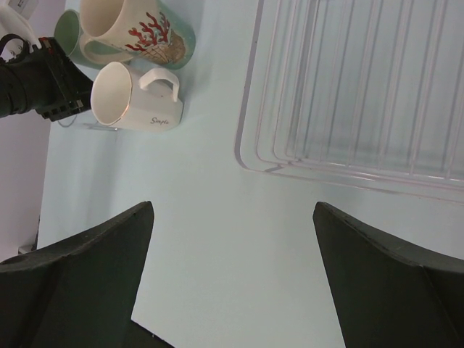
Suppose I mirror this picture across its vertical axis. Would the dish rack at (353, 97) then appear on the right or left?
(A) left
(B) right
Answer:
(A)
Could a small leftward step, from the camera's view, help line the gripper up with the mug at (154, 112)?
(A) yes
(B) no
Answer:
(A)
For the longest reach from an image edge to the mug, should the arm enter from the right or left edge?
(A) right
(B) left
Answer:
(A)
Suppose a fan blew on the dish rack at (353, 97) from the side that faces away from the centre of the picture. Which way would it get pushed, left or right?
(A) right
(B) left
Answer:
(B)
